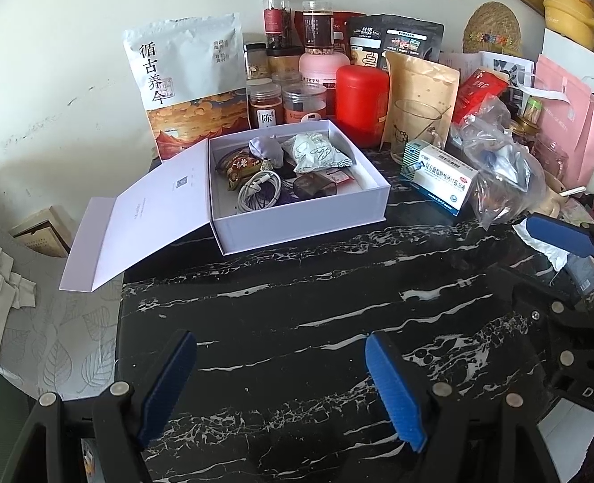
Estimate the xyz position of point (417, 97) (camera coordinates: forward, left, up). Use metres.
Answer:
(0.428, -0.228, 0.271)

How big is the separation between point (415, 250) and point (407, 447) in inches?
9.35

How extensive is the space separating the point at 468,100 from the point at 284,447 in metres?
0.620

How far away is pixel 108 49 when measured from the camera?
400 mm

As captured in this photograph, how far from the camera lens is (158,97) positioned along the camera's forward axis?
37.4 cm

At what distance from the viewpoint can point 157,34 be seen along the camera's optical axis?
0.996 ft

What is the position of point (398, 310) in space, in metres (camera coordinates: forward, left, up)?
(0.280, -0.112, -0.074)

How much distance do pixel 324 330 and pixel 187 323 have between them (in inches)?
5.83

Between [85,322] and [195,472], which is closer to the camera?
[195,472]

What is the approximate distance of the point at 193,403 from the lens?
0.214 metres

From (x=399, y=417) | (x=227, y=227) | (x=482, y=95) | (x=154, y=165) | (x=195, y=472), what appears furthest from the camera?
(x=154, y=165)

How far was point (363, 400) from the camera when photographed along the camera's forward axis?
218mm

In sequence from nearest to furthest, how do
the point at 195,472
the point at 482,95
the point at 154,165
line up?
the point at 195,472
the point at 482,95
the point at 154,165

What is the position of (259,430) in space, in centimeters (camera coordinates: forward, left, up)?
(20.0, 3.1, -16.7)

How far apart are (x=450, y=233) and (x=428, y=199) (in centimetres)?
7.6

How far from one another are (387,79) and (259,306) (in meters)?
0.434

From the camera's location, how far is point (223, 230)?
12.19 inches

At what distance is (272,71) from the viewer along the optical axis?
0.518 metres

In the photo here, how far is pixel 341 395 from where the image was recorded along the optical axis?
22.2cm

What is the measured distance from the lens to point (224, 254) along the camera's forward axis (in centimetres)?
33.6

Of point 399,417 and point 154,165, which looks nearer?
point 399,417

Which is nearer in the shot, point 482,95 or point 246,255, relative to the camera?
point 246,255

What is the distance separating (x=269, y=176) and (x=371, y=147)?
240 mm
